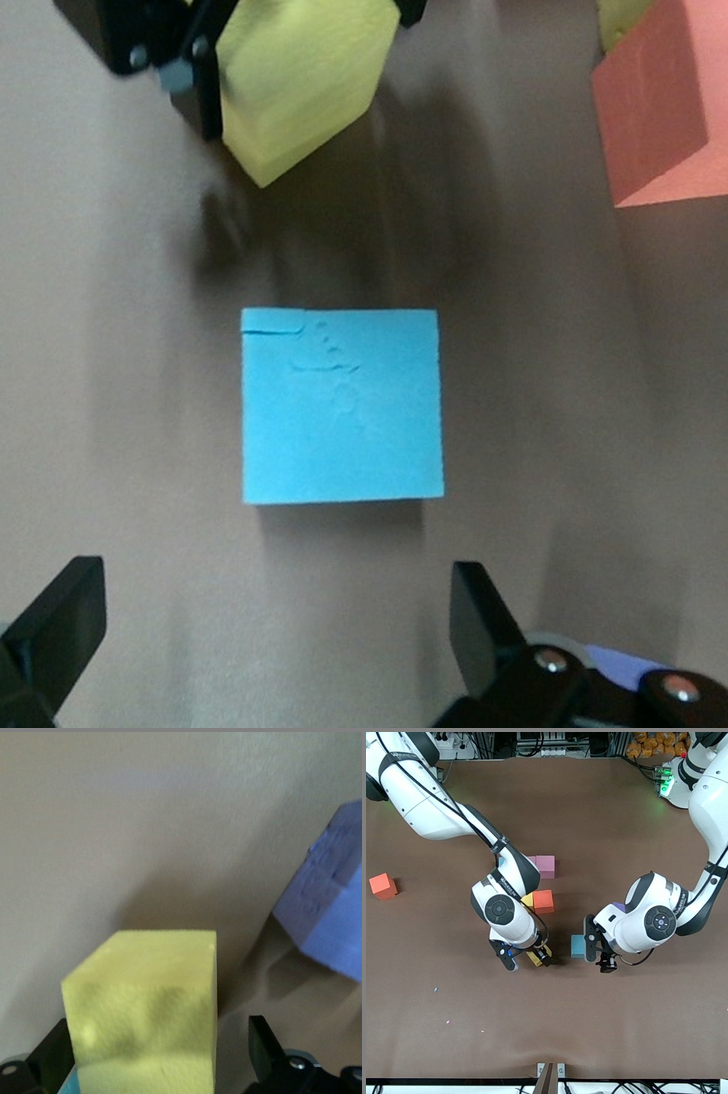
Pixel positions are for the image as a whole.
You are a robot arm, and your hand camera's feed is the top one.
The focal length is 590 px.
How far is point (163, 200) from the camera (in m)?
0.244
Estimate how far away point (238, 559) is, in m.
0.232
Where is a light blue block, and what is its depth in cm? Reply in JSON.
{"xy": [342, 404], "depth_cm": 18.1}
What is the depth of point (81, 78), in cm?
24.6
